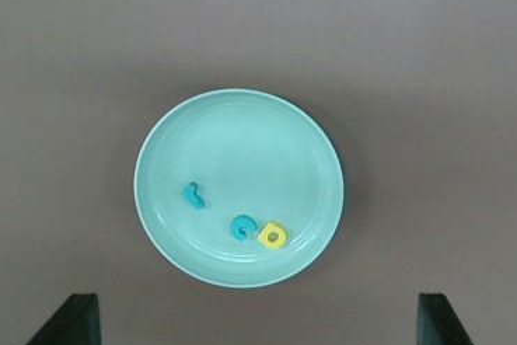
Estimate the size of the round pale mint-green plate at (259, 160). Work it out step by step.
Real size ≈ 19.7 cm
Opposite edges: (135, 187), (342, 187)
Size in the image = 342 − 135 = 207 px
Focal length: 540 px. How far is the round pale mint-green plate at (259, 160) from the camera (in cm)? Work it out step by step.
Depth = focal length × real size / size in the image = 540 × 19.7 / 207 = 51.4 cm
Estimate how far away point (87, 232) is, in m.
0.552
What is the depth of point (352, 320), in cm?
56.3
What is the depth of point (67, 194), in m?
0.544
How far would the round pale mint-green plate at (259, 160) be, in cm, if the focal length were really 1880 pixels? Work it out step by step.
Depth = focal length × real size / size in the image = 1880 × 19.7 / 207 = 178.9 cm
